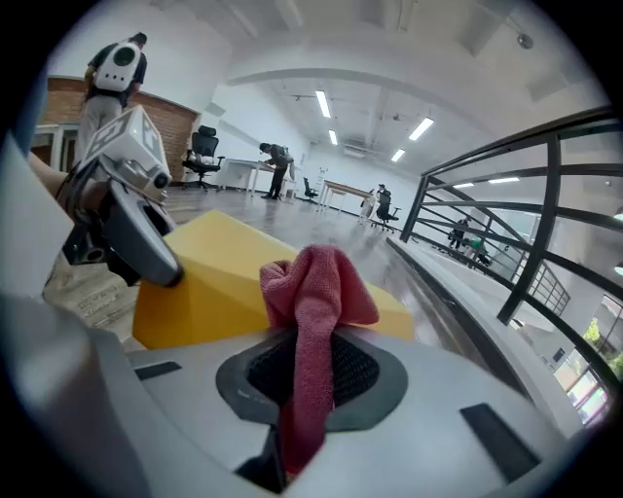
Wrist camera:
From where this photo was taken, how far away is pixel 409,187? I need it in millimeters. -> ~4938 mm
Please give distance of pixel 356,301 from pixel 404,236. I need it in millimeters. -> ~1892 mm
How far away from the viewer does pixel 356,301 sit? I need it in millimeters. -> ~97 mm
